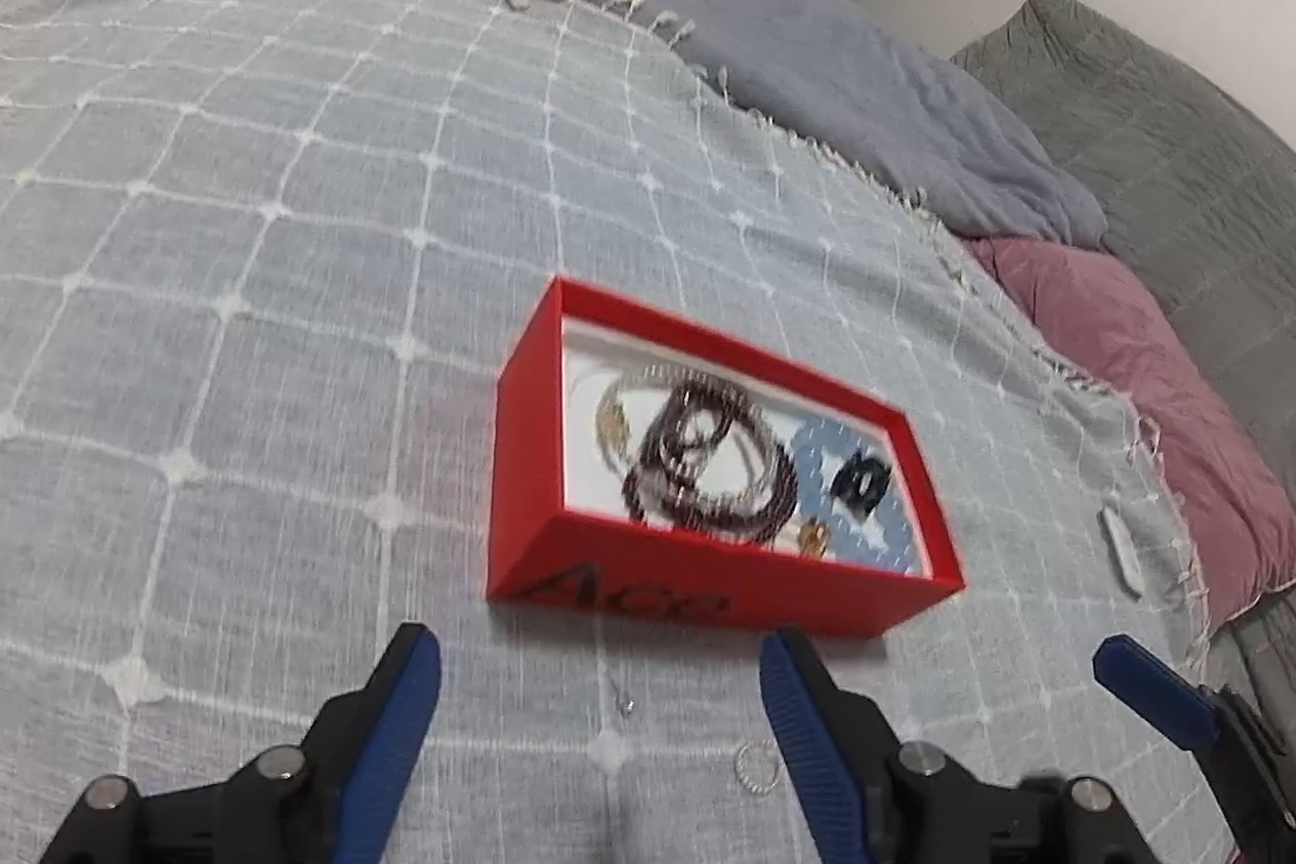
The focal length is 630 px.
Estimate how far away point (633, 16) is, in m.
0.53
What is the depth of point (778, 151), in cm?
51.5
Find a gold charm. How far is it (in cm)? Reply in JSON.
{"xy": [813, 533], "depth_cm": 21.6}
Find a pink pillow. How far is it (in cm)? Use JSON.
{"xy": [1086, 302], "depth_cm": 66.4}
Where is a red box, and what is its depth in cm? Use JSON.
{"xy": [551, 551], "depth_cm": 16.9}
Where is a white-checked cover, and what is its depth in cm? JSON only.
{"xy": [181, 256], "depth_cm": 20.4}
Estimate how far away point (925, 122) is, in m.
0.86
